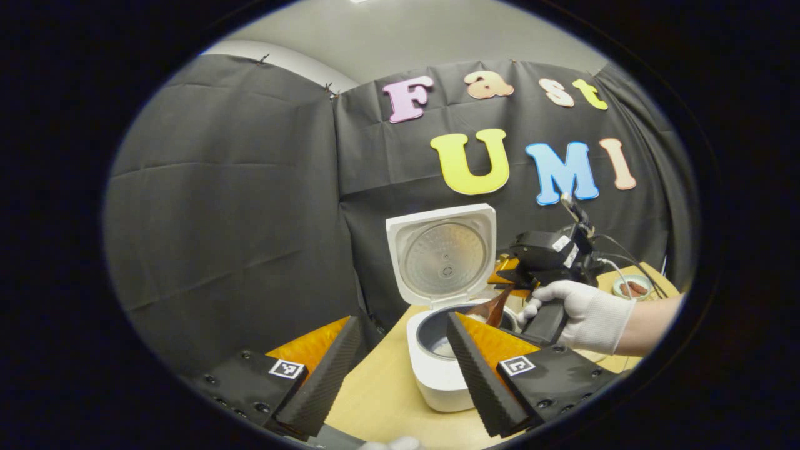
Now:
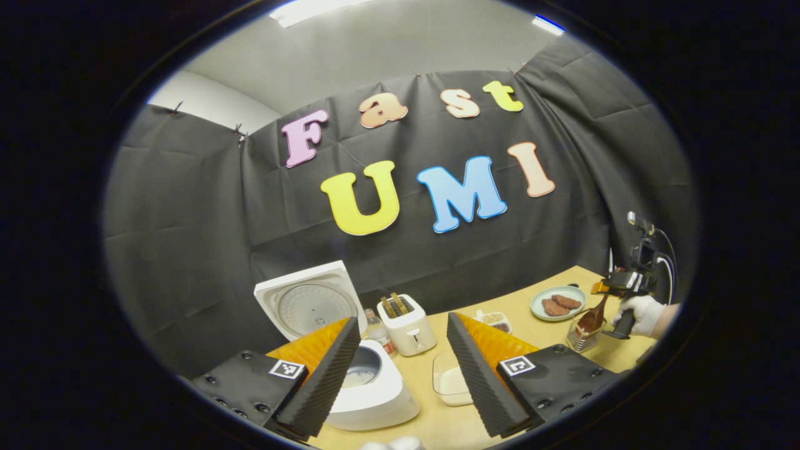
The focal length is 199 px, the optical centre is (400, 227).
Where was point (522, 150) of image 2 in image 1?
[611, 145]
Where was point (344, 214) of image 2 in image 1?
[454, 172]
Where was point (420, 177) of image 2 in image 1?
[528, 150]
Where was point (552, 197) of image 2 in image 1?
[632, 193]
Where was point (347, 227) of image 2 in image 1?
[455, 184]
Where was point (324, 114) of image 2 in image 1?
[428, 79]
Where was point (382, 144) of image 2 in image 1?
[491, 114]
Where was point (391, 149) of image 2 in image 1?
[500, 120]
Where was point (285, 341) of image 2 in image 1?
[353, 301]
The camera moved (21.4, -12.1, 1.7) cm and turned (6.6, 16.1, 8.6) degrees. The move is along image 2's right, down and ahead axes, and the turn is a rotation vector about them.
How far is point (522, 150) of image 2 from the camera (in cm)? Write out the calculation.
In image 1: (611, 145)
Lens distortion: too large to triangulate
Depth by eye ≈ 76.3 cm
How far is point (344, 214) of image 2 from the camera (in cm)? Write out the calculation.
In image 1: (454, 172)
Lens distortion: too large to triangulate
Depth by eye ≈ 87.3 cm
